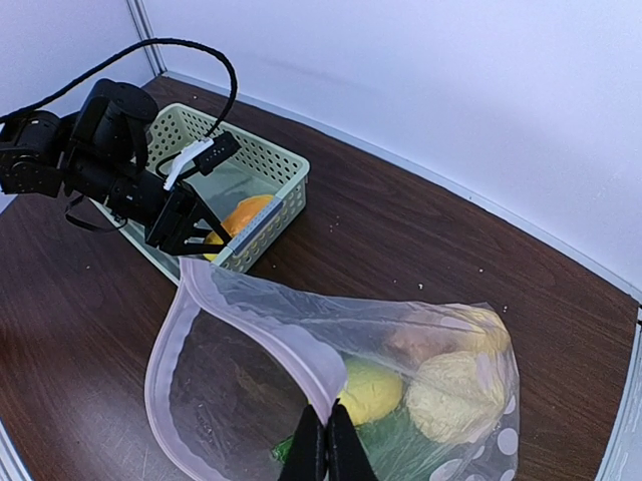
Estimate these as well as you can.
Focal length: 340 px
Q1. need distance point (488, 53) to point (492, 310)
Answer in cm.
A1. 30.8 cm

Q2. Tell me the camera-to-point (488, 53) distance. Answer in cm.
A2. 32.7 cm

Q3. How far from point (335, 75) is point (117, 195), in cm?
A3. 36.8 cm

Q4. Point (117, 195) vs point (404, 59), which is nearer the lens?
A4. point (117, 195)

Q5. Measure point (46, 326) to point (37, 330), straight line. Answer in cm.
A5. 2.1 cm

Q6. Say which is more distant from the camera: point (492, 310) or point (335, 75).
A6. point (335, 75)

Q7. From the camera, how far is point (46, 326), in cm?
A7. 37.7 cm

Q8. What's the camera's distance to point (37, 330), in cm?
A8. 37.3 cm

